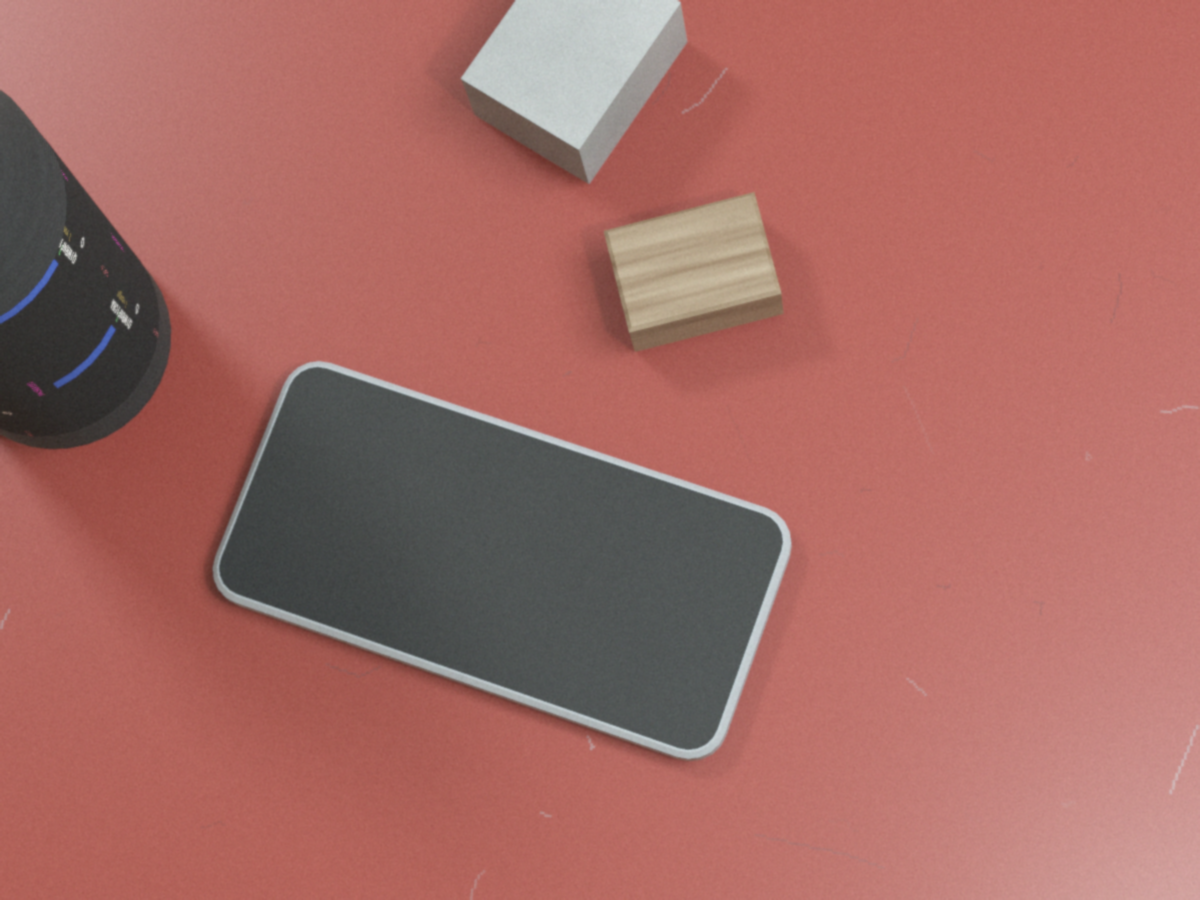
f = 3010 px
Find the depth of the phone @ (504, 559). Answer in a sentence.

Looking through the camera, the phone @ (504, 559) is about 830 mm away.

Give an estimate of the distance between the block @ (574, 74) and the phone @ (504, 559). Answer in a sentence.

The actual distance between the block @ (574, 74) and the phone @ (504, 559) is close to 137 mm.

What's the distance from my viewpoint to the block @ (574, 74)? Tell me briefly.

The camera is separated from the block @ (574, 74) by 842 mm.

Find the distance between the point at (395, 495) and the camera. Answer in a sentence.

Along the camera's viewing axis, the point at (395, 495) is 837 mm out.

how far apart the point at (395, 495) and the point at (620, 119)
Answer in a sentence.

The actual distance between the point at (395, 495) and the point at (620, 119) is close to 125 mm.

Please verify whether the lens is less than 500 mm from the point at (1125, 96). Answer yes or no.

No.

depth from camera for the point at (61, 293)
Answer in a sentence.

By my estimate, the point at (61, 293) is 766 mm from the camera.

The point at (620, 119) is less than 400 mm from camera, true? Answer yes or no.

No.

